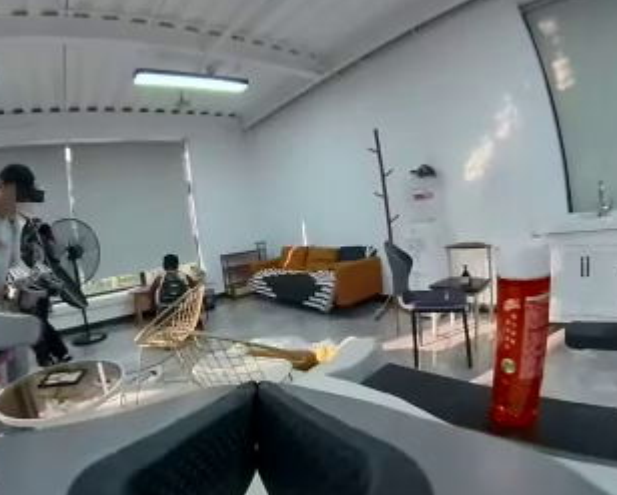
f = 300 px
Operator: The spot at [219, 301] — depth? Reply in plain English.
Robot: Close to 13.5 feet.
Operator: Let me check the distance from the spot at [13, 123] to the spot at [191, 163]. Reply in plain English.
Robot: About 8.4 feet.
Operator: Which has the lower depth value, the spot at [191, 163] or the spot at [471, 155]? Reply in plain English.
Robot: The spot at [471, 155].
